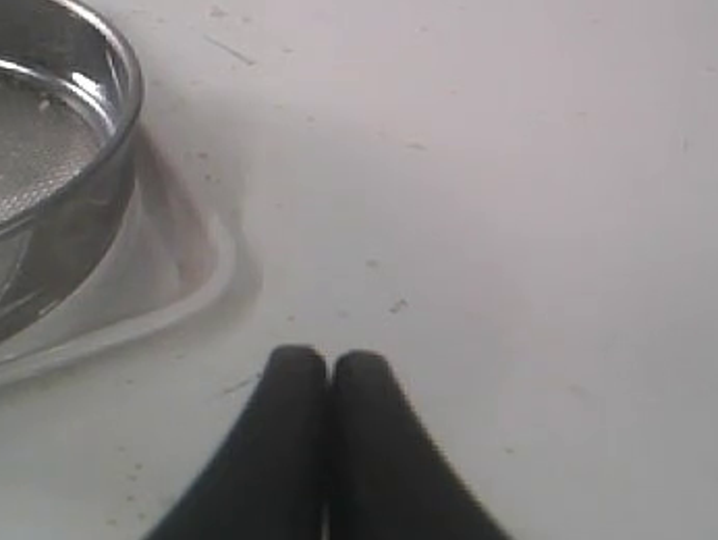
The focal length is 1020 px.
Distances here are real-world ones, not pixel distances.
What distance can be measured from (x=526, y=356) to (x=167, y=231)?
0.144 meters

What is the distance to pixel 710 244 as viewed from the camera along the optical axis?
40.1 cm

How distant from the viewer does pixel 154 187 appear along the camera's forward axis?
416mm

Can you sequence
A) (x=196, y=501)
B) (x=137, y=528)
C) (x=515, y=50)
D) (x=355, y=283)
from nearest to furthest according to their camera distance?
(x=196, y=501), (x=137, y=528), (x=355, y=283), (x=515, y=50)

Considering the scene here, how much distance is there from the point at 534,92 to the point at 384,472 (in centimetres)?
40.8

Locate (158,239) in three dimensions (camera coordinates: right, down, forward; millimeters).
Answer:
(-77, -12, 392)

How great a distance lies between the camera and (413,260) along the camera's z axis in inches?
15.24

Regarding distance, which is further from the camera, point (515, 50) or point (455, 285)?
point (515, 50)

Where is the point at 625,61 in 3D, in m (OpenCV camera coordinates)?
(0.132, -0.103, 0.501)

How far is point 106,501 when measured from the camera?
30.8 centimetres

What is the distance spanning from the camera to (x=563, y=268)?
0.388m

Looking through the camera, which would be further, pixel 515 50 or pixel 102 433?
pixel 515 50

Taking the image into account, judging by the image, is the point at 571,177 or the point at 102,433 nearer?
the point at 102,433

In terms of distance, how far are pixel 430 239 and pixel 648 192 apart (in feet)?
0.320

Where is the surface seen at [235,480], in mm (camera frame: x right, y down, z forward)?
(-10, 17, 88)

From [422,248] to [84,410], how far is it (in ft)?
0.452

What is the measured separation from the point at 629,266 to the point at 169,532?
33.1cm

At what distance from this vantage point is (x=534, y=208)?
41.3 cm

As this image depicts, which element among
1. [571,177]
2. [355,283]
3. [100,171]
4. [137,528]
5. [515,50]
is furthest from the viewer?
[515,50]

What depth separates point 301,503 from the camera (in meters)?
0.086

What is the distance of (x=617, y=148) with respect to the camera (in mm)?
446

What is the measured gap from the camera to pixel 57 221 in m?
0.330

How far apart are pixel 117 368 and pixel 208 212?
3.25 inches
